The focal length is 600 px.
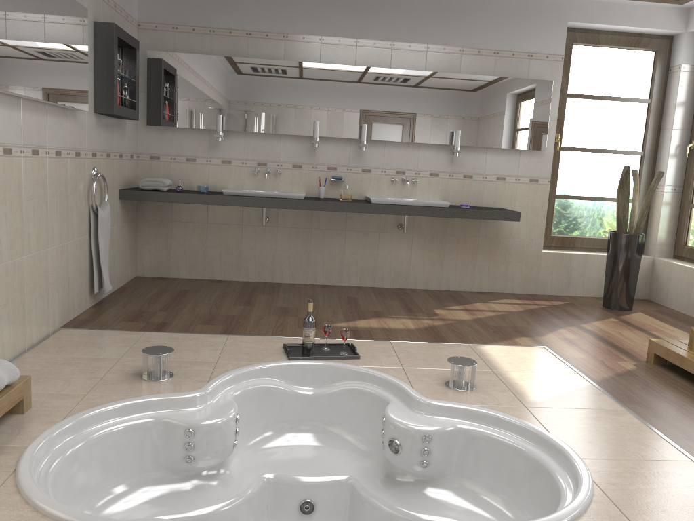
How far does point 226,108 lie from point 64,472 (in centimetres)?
347

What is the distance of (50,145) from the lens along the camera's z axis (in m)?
3.36

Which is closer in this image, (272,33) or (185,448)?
(185,448)

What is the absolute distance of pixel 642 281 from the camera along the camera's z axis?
562 cm

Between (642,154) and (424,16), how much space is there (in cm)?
241

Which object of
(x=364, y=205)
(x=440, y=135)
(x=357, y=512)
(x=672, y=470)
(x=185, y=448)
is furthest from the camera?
(x=440, y=135)

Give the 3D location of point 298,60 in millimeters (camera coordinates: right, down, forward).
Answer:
(-410, -1689, 5086)

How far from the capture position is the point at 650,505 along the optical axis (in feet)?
6.62

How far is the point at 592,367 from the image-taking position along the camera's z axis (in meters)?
3.48

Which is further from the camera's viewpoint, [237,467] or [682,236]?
[682,236]

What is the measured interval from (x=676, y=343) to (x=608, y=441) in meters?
1.42

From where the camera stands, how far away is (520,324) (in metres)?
4.39

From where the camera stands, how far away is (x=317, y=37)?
5068mm

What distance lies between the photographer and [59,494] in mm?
2185

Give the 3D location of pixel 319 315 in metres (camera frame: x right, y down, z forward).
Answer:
(-0.20, 0.39, 4.31)

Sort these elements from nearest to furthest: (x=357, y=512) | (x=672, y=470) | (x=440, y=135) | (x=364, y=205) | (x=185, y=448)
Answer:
1. (x=672, y=470)
2. (x=185, y=448)
3. (x=357, y=512)
4. (x=364, y=205)
5. (x=440, y=135)

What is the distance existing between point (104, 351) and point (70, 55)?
1668mm

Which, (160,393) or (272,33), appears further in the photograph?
(272,33)

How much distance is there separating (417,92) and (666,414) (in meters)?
3.27

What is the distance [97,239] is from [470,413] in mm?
2820

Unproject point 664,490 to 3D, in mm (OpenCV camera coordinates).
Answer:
(1122, 813, 2123)

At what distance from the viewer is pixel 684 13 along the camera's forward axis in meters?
5.26

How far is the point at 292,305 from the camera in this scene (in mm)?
4547
